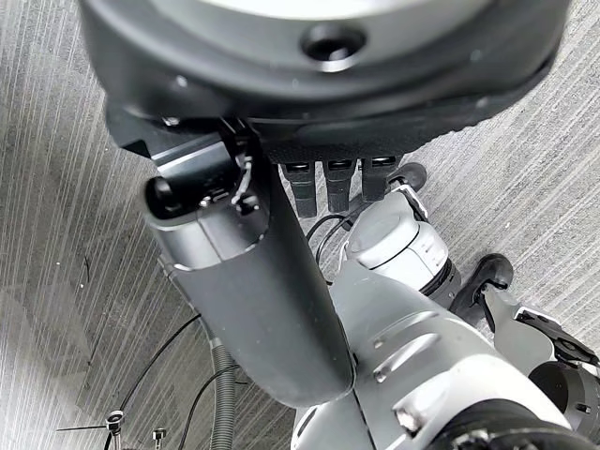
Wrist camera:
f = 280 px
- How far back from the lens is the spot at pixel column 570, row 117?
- ~509 mm
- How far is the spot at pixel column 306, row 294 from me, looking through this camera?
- ~87 mm
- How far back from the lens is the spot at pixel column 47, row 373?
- ~1178 mm
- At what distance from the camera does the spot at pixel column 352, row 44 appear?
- ~45 mm
